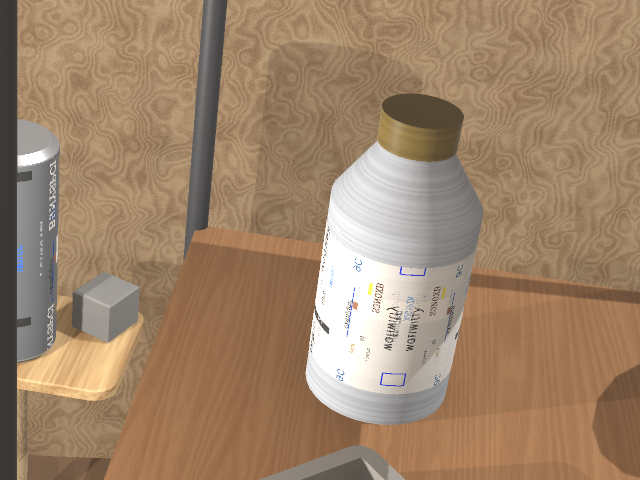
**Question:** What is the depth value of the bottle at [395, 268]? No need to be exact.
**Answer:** I'd estimate 46 centimeters.

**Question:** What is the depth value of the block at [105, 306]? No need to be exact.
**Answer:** I'd estimate 75 centimeters.

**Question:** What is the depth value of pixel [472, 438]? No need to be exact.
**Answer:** I'd estimate 50 centimeters.

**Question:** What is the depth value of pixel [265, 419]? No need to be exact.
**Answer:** I'd estimate 49 centimeters.

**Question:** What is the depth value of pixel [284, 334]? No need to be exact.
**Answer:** I'd estimate 55 centimeters.

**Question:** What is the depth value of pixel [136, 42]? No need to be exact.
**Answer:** I'd estimate 109 centimeters.

